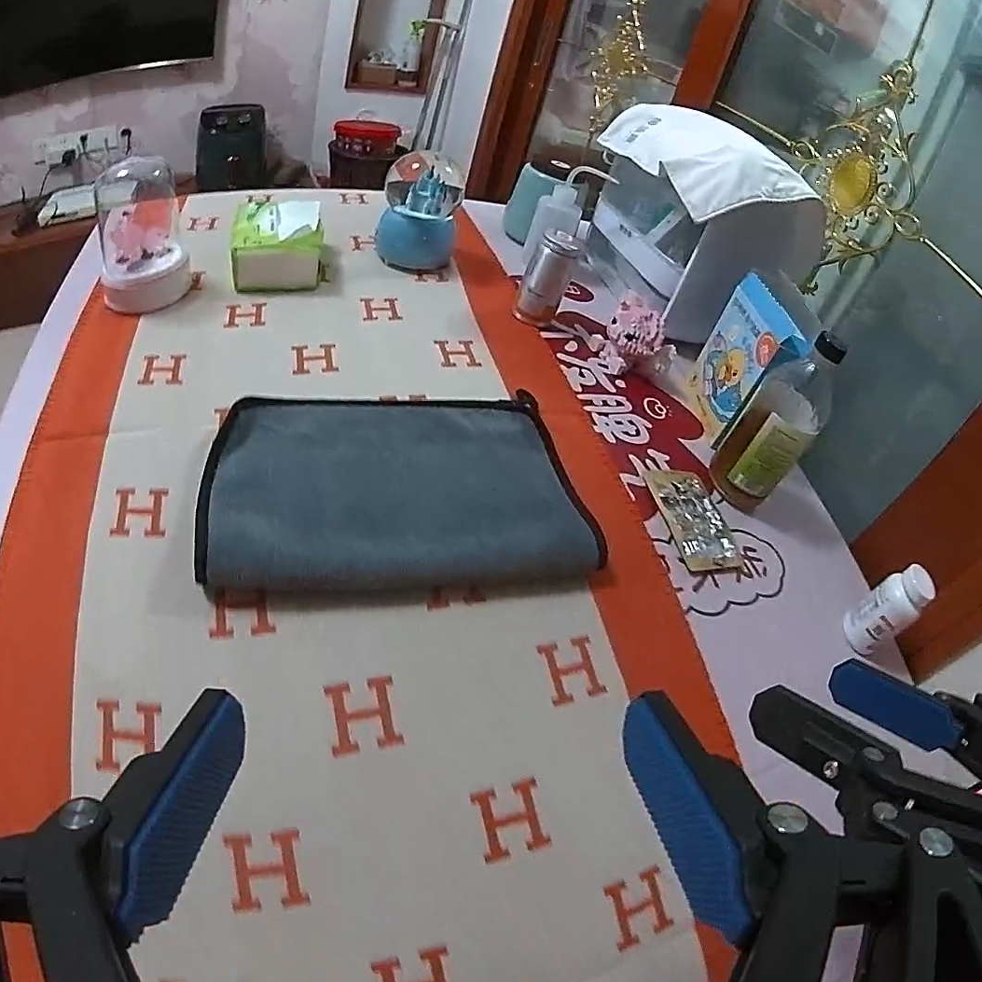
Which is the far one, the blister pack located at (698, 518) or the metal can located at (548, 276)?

the metal can

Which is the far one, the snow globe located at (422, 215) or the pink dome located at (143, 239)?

the snow globe

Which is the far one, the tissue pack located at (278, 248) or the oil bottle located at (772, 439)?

the tissue pack

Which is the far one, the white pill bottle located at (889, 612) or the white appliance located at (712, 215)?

the white appliance

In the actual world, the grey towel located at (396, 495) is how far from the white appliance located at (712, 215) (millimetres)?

471 mm

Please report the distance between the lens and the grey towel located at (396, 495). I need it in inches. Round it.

17 in

